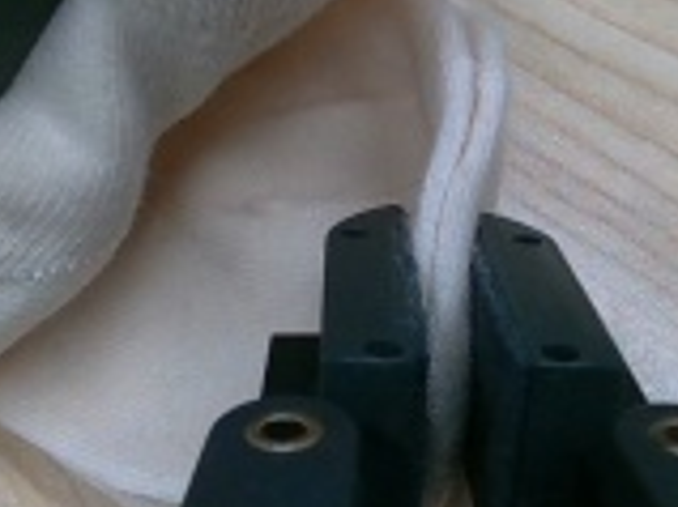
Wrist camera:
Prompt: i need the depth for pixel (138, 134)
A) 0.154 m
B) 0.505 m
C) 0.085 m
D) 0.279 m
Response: C

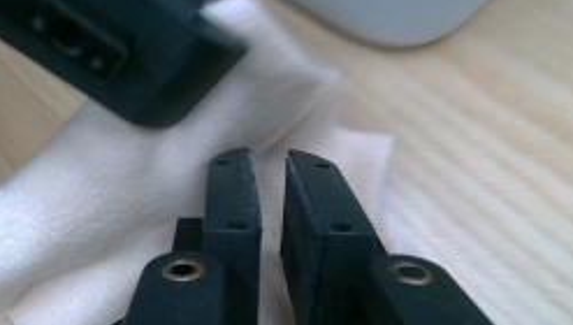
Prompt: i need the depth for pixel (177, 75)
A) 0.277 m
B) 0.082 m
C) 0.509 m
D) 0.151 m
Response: B

